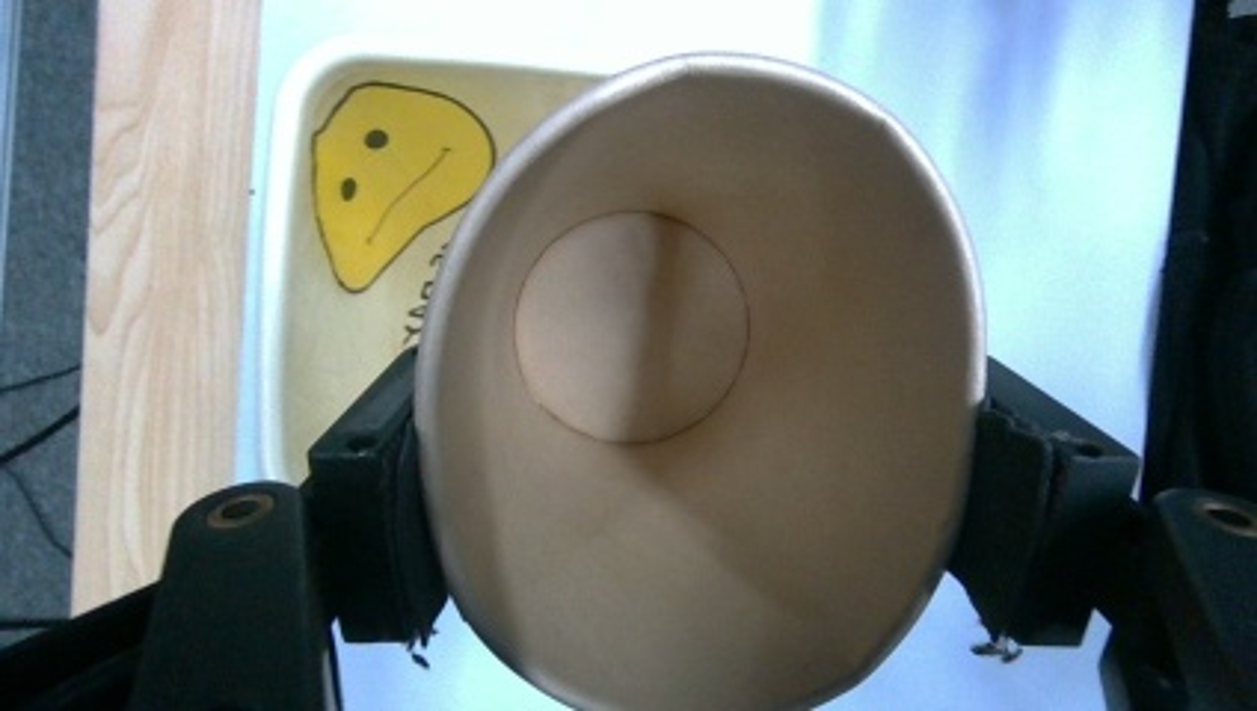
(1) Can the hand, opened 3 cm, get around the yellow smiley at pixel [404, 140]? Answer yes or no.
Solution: No.
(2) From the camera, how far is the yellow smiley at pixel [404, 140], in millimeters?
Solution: The yellow smiley at pixel [404, 140] sits about 227 mm away.
